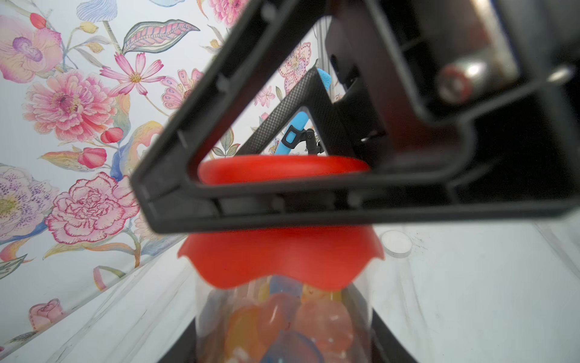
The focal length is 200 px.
* **pixel (522, 274) depth (from camera) (m):** 0.329
* **distance pixel (119, 35) to pixel (139, 36) (m):** 0.032
* **pixel (449, 313) distance from lens (m):** 0.304
* **depth to pixel (60, 78) (m):** 0.353
